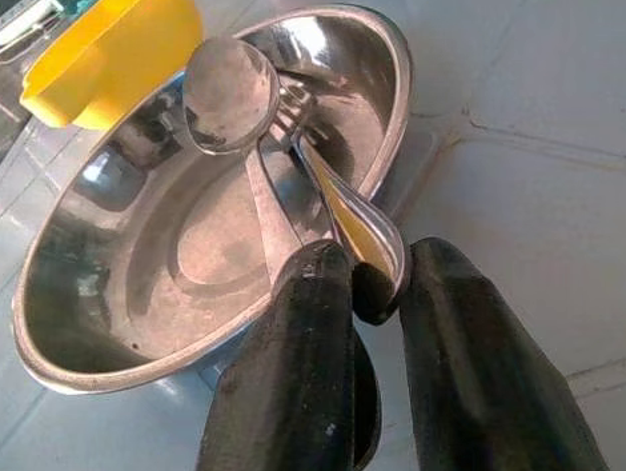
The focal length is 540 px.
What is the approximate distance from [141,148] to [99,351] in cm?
9.4

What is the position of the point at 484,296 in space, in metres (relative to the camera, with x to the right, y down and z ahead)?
(0.025, 0.009, 0.076)

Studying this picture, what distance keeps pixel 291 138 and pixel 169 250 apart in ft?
0.23

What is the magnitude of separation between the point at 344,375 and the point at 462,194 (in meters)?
0.10

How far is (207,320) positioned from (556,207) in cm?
11.3

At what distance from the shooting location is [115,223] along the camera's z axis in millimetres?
227

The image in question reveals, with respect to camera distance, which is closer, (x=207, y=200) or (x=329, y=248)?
(x=329, y=248)

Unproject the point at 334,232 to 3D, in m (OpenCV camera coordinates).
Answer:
(0.005, -0.001, 0.116)

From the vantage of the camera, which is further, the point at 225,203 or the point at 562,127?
the point at 225,203

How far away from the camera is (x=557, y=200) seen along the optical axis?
0.13 metres

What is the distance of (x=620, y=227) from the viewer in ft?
0.38

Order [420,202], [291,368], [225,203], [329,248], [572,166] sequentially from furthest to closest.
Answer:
[225,203], [420,202], [572,166], [329,248], [291,368]

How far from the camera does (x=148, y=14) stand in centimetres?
27.9

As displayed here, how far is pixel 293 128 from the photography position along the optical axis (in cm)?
19.7

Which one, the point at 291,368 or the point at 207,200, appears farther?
the point at 207,200

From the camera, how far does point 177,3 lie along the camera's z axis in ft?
0.96

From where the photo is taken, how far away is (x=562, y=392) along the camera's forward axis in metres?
0.07

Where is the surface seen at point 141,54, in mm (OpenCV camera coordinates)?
(-89, -95, 285)

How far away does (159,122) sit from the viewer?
0.24 metres

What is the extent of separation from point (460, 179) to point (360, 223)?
0.184 ft

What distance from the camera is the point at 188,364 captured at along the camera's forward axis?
128mm

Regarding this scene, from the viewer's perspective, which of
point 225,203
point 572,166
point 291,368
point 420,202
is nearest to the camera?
point 291,368

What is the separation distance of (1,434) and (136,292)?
81mm
